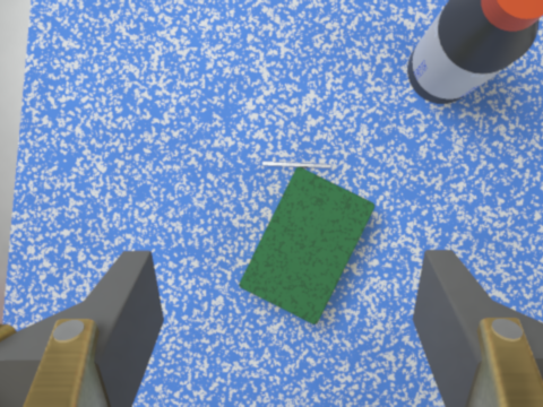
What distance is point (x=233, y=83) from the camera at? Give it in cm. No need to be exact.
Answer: approx. 31cm
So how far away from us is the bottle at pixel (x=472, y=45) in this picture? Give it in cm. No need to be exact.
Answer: approx. 21cm
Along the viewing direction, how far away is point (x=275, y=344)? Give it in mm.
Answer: approx. 305mm
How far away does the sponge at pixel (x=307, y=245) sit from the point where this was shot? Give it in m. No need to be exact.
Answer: approx. 0.28m
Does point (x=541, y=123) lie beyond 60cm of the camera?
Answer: no
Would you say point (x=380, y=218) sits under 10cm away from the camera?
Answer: no
